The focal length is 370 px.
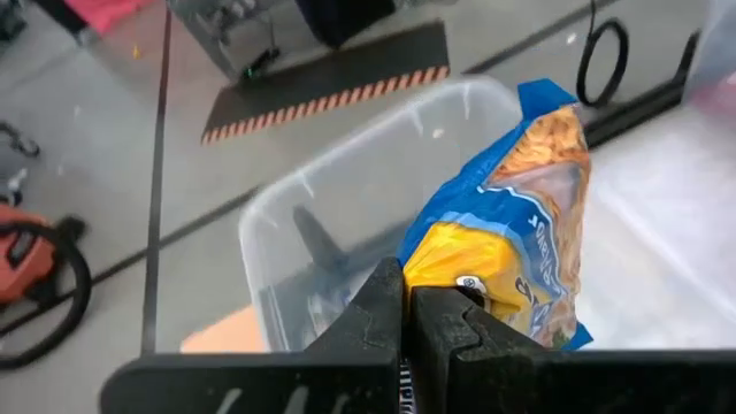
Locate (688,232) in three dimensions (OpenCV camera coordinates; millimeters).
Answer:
(244, 17, 283)

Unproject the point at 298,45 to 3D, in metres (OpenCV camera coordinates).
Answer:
(-0.472, -1.078, 2.419)

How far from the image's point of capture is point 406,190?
0.277m

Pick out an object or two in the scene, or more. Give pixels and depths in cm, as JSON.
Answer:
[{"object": "blue-and-yellow noodle packet", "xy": [518, 231], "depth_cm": 10.1}]

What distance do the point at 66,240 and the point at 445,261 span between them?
2264 mm

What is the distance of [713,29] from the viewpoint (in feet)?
0.830

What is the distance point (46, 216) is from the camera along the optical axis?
7.871ft

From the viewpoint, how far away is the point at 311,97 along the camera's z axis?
2.056m

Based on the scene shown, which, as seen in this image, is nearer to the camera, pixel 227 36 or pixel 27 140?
pixel 227 36

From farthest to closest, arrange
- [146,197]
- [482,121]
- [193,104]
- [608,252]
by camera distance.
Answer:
[193,104], [146,197], [608,252], [482,121]

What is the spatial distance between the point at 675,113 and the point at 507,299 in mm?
357

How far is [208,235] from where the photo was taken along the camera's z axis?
176.6cm

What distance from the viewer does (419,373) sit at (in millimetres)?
87

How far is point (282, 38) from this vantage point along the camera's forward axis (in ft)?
8.350

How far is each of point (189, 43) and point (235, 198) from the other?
6.640 feet

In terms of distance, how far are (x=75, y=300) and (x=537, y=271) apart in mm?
2208

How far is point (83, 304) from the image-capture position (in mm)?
1744

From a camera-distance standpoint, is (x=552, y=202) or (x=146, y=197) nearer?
(x=552, y=202)
